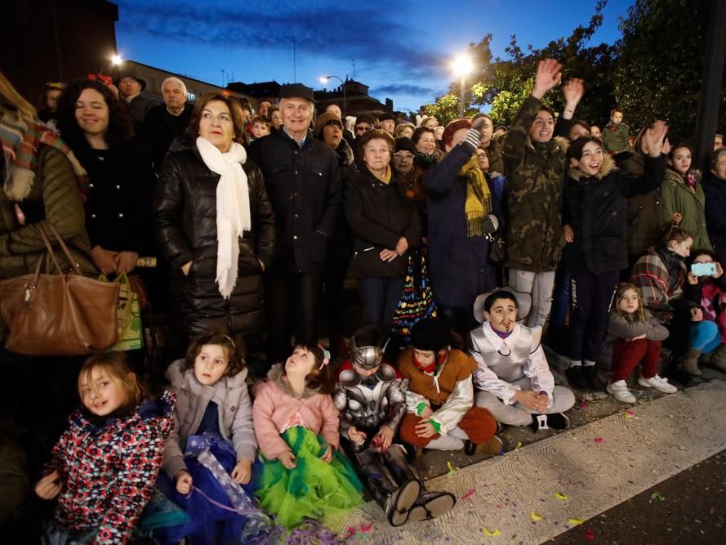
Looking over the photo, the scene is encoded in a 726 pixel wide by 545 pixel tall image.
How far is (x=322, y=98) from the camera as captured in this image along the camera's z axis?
149ft

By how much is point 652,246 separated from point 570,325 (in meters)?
1.29

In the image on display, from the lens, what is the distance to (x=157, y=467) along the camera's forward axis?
234 cm

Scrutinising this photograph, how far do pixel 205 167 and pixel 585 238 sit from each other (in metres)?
3.06

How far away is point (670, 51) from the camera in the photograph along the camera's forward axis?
1012 centimetres

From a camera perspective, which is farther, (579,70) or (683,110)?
(579,70)

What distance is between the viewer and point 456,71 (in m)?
15.1

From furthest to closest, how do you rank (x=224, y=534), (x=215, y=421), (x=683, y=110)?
(x=683, y=110) > (x=215, y=421) > (x=224, y=534)

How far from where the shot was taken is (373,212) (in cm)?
380

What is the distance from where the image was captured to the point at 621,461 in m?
3.13

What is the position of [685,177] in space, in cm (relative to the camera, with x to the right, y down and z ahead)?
(345, -101, 512)

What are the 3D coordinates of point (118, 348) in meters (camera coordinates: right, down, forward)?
(-1.42, 0.44, 2.92)

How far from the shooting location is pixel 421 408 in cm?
325

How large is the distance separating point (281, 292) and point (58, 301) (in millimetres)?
1466

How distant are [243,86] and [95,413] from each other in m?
41.2

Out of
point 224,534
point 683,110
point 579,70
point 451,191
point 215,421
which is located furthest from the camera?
point 579,70

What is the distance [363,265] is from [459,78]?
1409 centimetres

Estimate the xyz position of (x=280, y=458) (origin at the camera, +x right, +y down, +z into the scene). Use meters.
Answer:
(-0.46, 1.04, 2.76)

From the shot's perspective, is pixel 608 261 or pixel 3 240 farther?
pixel 608 261

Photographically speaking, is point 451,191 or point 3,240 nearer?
point 3,240

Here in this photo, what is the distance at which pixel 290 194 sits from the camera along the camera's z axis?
3542mm

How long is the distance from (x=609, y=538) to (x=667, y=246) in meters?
2.97

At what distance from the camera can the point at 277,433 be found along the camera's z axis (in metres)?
2.90
